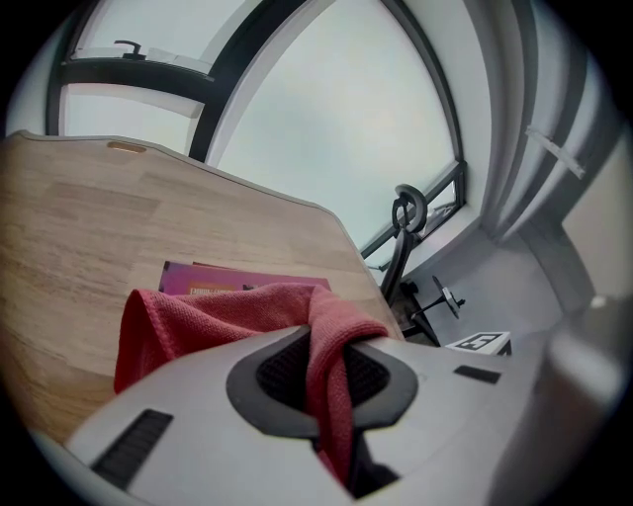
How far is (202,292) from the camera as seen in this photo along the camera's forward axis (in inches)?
3.49

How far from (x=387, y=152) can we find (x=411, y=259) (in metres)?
1.825

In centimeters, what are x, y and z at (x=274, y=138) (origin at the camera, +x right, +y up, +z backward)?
(-20.0, 56.6, -61.8)

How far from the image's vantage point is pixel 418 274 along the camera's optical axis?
2.542 meters

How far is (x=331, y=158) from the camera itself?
0.795 meters

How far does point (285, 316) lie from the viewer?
0.113m

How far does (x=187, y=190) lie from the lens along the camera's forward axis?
209mm

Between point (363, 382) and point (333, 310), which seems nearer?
point (363, 382)

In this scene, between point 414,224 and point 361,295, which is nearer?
point 361,295

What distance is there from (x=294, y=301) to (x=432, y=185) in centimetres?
177.1

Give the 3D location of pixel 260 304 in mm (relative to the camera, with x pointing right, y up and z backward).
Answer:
(-42, -40, -109)

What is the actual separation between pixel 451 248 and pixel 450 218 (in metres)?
0.686

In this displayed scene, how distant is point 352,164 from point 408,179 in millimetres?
617

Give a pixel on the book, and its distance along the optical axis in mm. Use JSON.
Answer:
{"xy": [226, 283], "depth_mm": 105}

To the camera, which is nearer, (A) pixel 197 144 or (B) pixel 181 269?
(B) pixel 181 269

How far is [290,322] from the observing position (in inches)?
4.43

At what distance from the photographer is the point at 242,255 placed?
8.22 inches

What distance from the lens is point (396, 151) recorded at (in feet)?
2.794

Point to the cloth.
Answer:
(198, 322)
